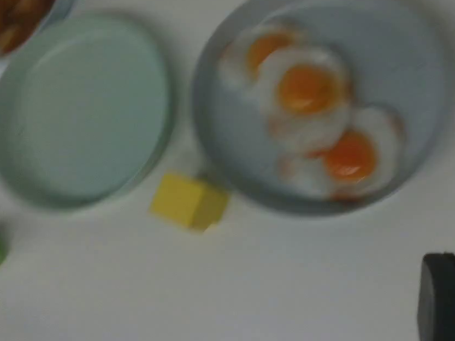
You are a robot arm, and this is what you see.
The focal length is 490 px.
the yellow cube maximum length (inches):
1.9
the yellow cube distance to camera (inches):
13.1
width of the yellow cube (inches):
1.2
